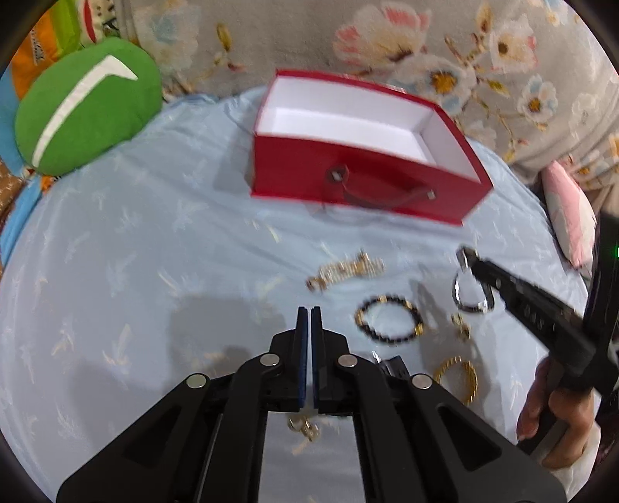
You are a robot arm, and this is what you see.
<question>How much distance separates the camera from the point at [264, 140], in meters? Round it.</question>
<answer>0.22m</answer>
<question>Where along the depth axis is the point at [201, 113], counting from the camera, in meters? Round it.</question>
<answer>0.34m</answer>
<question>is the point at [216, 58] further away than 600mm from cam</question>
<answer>no</answer>
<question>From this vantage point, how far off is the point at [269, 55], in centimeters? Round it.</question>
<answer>35cm</answer>
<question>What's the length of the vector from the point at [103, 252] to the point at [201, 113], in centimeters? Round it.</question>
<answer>29cm</answer>
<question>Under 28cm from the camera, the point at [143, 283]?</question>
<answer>yes</answer>
